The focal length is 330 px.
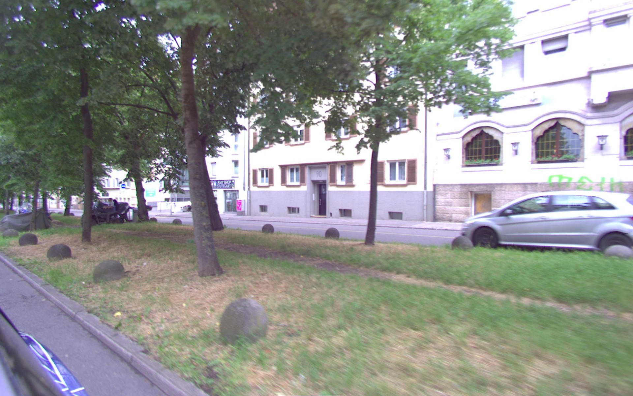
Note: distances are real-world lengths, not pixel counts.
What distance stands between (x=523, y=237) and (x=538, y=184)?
7.67 meters

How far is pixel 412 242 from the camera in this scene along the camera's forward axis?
10645 millimetres

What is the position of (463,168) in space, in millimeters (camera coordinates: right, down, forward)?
(7783, -1428, 16834)

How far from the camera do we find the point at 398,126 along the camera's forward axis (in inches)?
278

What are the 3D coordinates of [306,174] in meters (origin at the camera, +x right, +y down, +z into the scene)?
(-0.38, -1.60, 23.89)

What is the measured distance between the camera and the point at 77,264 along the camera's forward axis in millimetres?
7132

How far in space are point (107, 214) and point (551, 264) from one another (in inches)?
940

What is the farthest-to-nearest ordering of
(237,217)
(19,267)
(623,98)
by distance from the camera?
(237,217)
(623,98)
(19,267)

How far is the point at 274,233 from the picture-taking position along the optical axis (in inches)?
500

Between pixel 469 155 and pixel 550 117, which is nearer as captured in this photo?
pixel 550 117

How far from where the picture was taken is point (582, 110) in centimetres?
1369

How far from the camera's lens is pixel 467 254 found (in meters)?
6.72

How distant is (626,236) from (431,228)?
8.18 meters

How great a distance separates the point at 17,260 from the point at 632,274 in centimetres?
1206

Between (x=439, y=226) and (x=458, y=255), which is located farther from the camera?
(x=439, y=226)

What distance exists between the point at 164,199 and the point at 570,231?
1893 inches

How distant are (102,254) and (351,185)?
601 inches

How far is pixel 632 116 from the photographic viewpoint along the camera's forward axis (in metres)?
12.8

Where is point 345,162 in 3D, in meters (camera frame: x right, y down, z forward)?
(2.22, -2.20, 21.56)

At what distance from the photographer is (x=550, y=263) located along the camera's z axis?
522 cm

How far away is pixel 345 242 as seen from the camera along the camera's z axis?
959 centimetres

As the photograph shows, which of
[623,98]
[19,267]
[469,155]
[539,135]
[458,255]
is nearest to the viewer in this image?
[458,255]

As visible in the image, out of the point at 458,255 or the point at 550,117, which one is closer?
the point at 458,255
